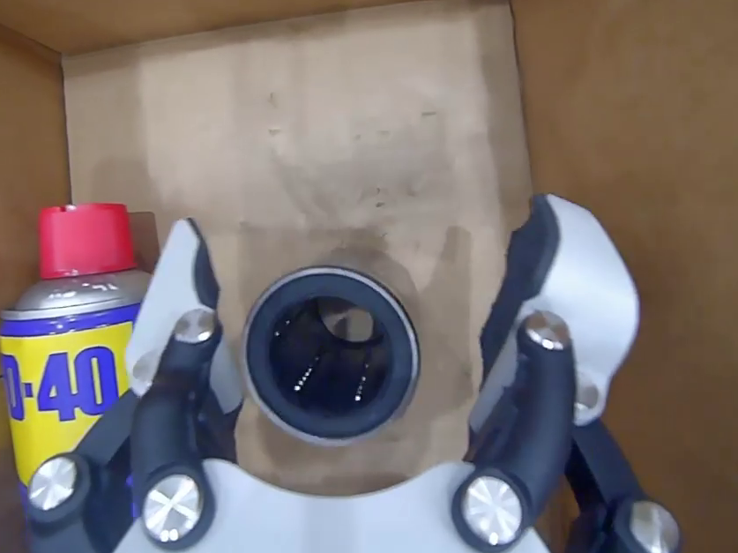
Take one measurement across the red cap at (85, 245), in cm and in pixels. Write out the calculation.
Physical size ≈ 2.6 cm
Edges: (81, 205), (89, 274)
Size in the image = √((89 - 81)² + (274 - 205)²) = 69 px
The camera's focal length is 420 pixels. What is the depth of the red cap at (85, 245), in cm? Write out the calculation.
Depth = focal length × physical size / size in the image = 420 × 2.6 / 69 = 15.8 cm
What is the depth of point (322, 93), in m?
0.188
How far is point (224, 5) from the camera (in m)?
0.176
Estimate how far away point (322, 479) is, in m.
0.189
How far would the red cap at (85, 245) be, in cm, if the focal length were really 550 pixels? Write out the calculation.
Depth = focal length × physical size / size in the image = 550 × 2.6 / 69 = 20.7 cm
